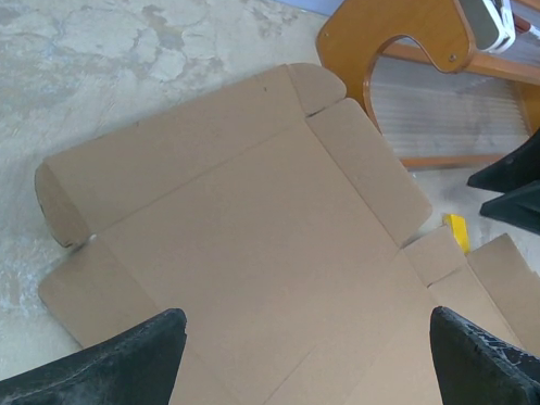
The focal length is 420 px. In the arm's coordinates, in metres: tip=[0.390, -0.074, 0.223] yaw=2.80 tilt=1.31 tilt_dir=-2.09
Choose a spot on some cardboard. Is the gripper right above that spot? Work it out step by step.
Cardboard: pixel (255, 206)
Spot straight below the gripper: (156, 379)
Gap right in the picture ≈ 0.063 m
Gap up in the picture ≈ 0.160 m
Picture right, in the arm's axes = (cos(yaw), sin(yaw)) = (cos(2.80), sin(2.80)) = (-0.942, 0.335)
Picture up, in the arm's axes = (-sin(yaw), cos(yaw)) = (-0.335, -0.942)
Move = gap right × picture right + gap up × picture up = 0.063 × (-0.942, 0.335) + 0.160 × (-0.335, -0.942) = (-0.113, -0.130) m
New position = tip + move = (0.390, -0.074) + (-0.113, -0.130) = (0.277, -0.204) m
Distance to move = √((-0.113)² + (-0.130)²) = 0.172 m
Lined up (within 0.02 m)? 0.172 ≥ 0.02, so no
